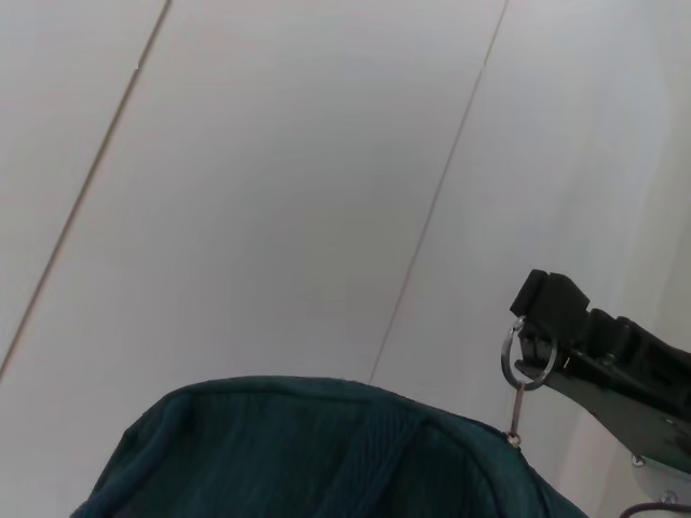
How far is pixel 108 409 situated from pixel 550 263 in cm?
73.3

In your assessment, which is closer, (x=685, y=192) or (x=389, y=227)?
(x=389, y=227)

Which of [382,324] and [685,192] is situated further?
[685,192]

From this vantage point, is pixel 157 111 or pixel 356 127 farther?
pixel 356 127

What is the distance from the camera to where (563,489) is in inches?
50.26

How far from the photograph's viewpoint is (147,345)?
464 millimetres

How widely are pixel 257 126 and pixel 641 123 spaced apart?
0.94 meters

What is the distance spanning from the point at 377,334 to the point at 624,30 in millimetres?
699

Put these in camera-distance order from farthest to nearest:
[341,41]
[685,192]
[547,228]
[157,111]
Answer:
[685,192]
[547,228]
[341,41]
[157,111]

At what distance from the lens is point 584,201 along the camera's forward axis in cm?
105.8

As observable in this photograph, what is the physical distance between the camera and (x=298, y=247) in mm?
561

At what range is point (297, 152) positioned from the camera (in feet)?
1.76

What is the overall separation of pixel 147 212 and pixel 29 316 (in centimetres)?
9.8

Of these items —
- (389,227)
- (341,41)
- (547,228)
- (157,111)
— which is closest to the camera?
(157,111)

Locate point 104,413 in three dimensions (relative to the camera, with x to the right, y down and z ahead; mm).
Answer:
(-159, 103, 450)

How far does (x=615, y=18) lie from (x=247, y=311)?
79.4cm

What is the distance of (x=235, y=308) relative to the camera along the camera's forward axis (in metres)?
0.52

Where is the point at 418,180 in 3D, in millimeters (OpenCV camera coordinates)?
(82, -85, 680)

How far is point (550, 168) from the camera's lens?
92.8cm

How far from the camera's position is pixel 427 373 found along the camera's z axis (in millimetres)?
779

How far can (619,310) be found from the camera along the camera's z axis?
132.6cm

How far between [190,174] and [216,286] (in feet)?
0.29

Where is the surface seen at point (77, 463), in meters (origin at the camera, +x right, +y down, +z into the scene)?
(-0.174, 0.134, 0.442)
